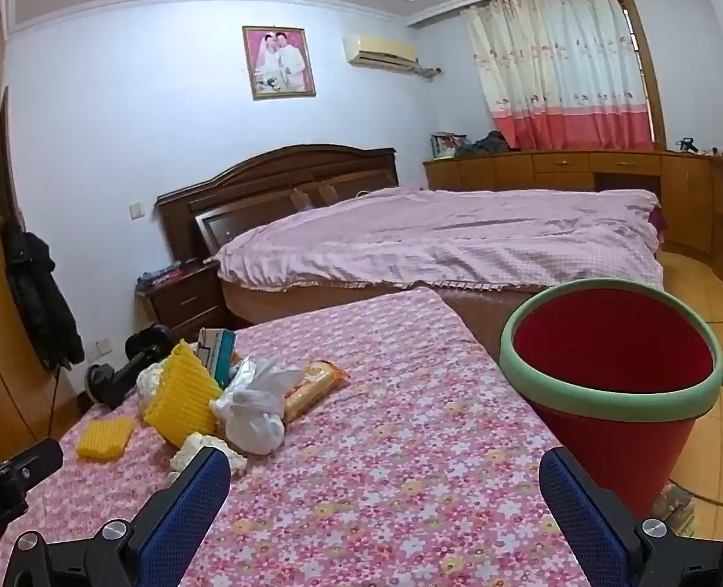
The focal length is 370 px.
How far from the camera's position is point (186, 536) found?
2.83 inches

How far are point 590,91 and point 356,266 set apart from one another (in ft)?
9.564

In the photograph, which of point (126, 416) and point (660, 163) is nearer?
point (126, 416)

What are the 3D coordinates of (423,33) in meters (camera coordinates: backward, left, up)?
(-3.348, -0.615, 2.970)

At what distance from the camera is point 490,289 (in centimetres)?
83.2

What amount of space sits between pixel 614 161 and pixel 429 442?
3049 mm

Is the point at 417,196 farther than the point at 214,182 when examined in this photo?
Yes

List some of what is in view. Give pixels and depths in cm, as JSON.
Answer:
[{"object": "snack packet", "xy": [313, 389], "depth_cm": 33.8}]

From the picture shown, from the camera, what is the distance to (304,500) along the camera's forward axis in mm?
224

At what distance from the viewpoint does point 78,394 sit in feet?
5.383

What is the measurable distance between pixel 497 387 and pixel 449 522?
0.146m

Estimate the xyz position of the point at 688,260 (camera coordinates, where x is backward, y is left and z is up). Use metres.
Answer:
(-1.877, -2.328, 0.343)

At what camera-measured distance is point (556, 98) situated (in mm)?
2641

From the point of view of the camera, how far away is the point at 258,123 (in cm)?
237.0

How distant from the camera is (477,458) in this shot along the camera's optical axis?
22.3 centimetres

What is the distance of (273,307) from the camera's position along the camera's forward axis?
1570mm

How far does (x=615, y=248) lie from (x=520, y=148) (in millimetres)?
2722

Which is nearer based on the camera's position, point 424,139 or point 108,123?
point 108,123
